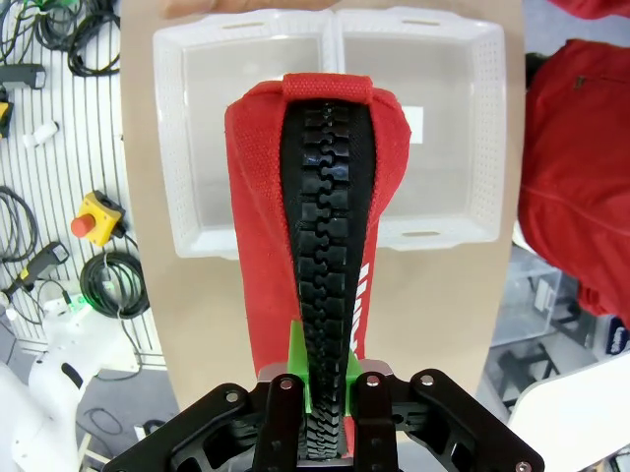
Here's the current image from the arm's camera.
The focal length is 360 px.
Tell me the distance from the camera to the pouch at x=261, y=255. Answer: Approximately 13.8 cm
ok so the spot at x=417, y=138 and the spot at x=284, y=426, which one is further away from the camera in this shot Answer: The spot at x=417, y=138
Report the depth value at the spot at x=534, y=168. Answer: Approximately 48.5 cm
